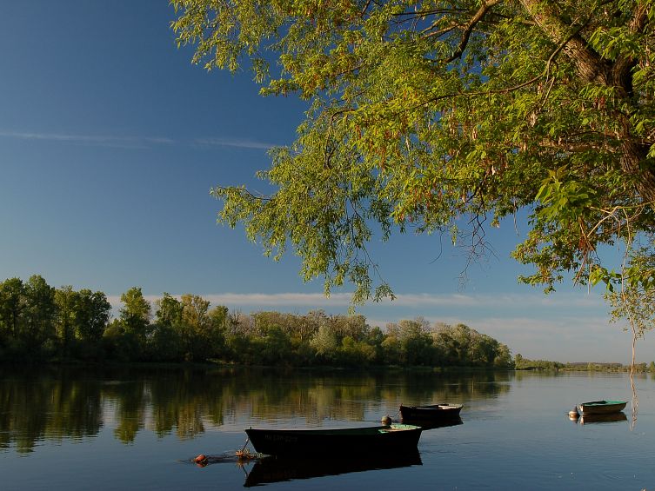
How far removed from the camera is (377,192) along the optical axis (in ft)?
40.7

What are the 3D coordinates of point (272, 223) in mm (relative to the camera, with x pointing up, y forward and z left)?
(536, 12905, 1348)

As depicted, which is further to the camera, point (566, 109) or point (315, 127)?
point (315, 127)

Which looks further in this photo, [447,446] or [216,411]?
[216,411]

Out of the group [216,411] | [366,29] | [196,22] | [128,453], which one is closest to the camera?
[366,29]

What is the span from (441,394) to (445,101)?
181ft

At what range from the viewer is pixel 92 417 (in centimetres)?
3273

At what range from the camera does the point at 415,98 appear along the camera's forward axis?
8487 millimetres

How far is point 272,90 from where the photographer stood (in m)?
12.2

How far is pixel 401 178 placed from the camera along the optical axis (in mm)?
9940

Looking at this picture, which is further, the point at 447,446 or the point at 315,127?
the point at 447,446

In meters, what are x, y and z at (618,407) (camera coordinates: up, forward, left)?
(-13.44, 44.46, -24.12)

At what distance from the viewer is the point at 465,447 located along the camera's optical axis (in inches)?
1148

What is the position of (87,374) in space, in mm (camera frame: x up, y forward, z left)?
(-17594, 71191, 32831)

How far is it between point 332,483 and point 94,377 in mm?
54290

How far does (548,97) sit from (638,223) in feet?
14.1

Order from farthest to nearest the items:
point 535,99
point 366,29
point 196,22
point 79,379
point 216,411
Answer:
1. point 79,379
2. point 216,411
3. point 196,22
4. point 366,29
5. point 535,99

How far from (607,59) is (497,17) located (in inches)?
116

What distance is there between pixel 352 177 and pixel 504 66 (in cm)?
401

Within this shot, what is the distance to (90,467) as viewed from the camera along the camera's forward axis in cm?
2077

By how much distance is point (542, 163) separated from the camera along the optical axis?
30.5 ft

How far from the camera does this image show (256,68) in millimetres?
13049

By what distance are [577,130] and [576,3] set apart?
2.57 metres
